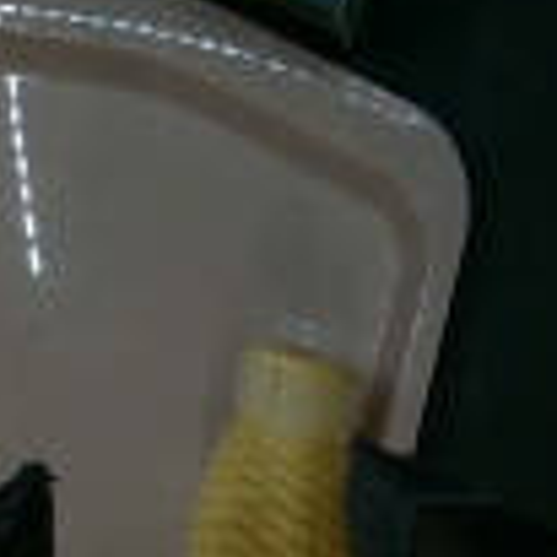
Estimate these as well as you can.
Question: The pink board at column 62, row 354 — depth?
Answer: about 21.1 cm

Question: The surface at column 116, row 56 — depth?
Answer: about 20.1 cm

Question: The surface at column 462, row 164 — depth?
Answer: about 18.9 cm

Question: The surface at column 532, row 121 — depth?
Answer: about 19.0 cm

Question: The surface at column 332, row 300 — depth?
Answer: about 19.7 cm

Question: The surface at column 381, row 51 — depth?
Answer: about 19.5 cm

